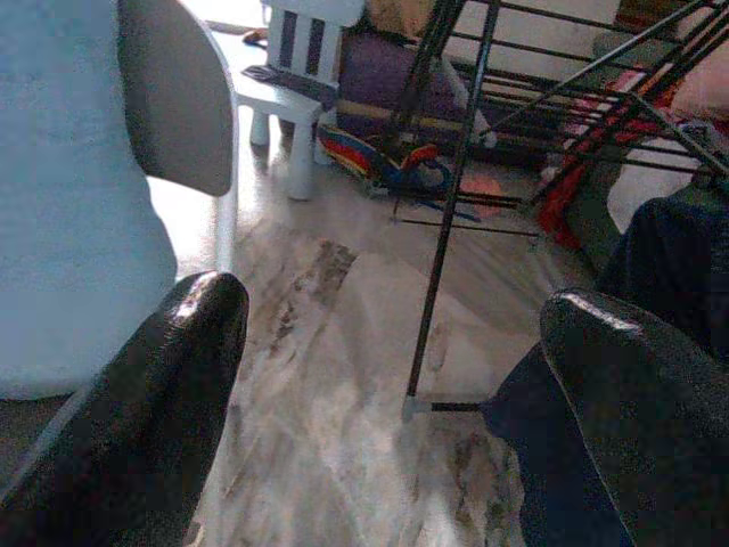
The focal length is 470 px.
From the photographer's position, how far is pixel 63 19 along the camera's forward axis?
326 mm

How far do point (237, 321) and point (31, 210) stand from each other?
35.6 centimetres

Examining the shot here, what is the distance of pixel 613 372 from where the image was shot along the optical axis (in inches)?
3.05

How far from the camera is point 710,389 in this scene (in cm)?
6.3

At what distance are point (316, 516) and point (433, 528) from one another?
20.7 centimetres

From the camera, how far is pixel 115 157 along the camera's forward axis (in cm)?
37.7

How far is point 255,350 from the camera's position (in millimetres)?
998

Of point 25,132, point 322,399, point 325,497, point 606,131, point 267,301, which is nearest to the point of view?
point 25,132

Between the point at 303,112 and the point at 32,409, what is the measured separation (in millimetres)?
1003

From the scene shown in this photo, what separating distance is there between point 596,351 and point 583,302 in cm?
1.1

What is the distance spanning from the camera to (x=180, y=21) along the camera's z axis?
40.6 centimetres

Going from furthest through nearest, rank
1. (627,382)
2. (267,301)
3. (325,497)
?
(267,301), (325,497), (627,382)

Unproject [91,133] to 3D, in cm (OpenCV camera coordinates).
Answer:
(-21.4, -10.4, 35.8)

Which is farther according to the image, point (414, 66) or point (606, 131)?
point (606, 131)

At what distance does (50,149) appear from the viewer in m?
0.348

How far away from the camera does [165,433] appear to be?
65 millimetres

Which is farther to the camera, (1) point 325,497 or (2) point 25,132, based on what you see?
(1) point 325,497

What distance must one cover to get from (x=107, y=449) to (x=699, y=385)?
7.8 cm

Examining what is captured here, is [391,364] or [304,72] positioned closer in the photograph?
[391,364]

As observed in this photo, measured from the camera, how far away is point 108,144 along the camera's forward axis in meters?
0.370

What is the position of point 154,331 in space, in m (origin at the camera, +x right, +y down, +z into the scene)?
(-0.034, 0.010, 0.074)

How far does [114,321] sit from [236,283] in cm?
36.6

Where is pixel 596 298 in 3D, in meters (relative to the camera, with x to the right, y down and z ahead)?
(0.044, 0.006, 0.090)
